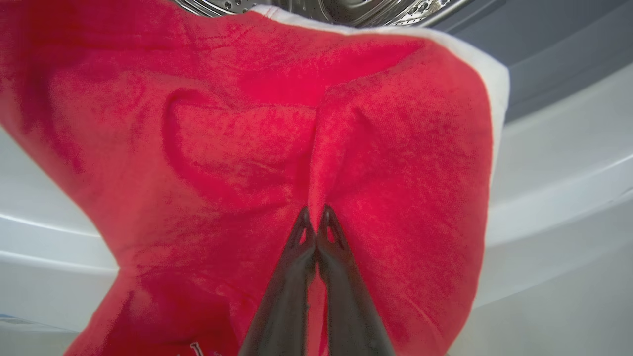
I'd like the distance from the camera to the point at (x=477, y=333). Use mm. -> Approximately 348 millimetres
